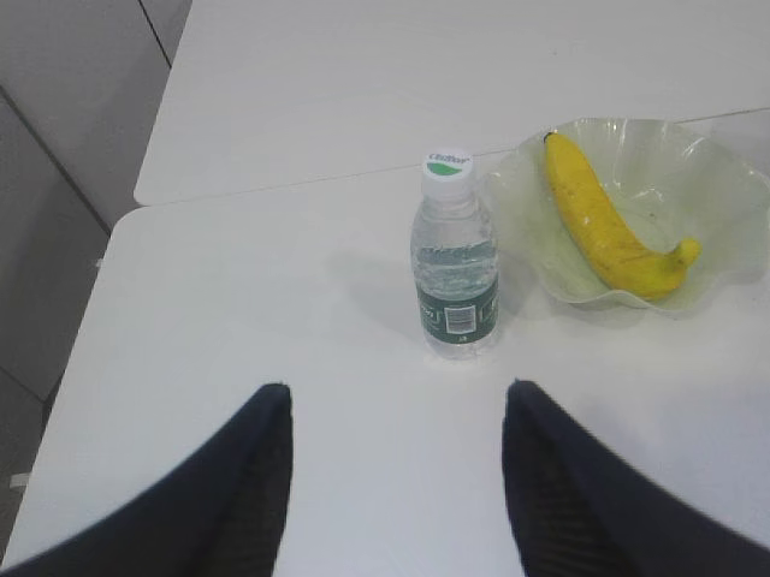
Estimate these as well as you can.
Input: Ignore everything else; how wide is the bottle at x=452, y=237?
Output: 0.054 m, roughly.
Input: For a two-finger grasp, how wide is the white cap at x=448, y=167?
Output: Something like 0.028 m.
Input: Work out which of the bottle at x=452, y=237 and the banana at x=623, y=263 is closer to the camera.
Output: The bottle.
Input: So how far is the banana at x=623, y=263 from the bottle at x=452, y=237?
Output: Just about 0.153 m.
